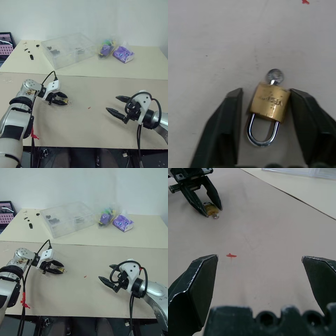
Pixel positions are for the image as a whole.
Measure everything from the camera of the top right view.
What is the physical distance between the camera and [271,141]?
8.8 centimetres

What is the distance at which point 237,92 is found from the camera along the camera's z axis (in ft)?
0.306

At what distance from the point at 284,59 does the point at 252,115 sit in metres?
0.053

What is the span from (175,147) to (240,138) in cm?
4.1

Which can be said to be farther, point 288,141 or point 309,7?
point 309,7

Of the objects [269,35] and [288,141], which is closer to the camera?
[288,141]

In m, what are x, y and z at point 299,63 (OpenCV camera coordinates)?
(0.039, -0.017, 0.112)

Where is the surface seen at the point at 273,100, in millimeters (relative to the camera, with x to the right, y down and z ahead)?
(14, 11, 91)

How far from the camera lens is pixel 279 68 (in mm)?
110

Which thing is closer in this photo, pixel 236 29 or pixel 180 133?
pixel 180 133

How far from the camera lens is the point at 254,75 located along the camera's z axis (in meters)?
0.108

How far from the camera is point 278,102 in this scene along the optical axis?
0.087 m

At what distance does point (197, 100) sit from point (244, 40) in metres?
0.062

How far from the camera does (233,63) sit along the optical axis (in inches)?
4.37

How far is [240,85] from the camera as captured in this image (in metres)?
0.105

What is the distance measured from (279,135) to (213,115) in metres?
0.048

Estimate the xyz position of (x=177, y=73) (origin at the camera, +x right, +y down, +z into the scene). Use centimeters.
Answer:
(-5.7, -0.8, 10.6)

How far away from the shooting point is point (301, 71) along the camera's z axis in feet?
0.358

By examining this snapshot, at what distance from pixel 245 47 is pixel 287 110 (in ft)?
0.199

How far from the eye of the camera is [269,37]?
12.0 cm

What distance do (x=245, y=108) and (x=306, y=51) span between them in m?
0.070
